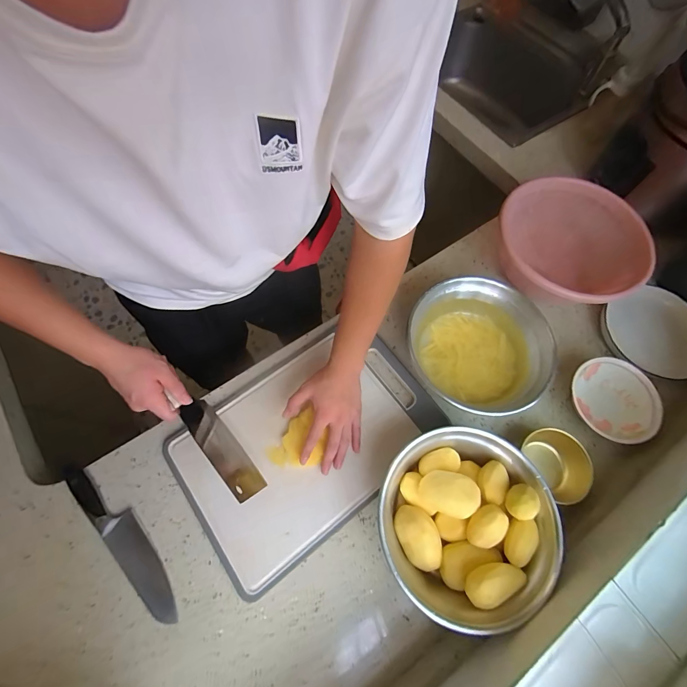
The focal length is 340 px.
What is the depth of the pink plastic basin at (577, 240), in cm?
69.7
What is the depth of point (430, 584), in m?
0.468
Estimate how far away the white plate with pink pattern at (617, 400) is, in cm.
61.6
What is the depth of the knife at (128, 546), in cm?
51.9
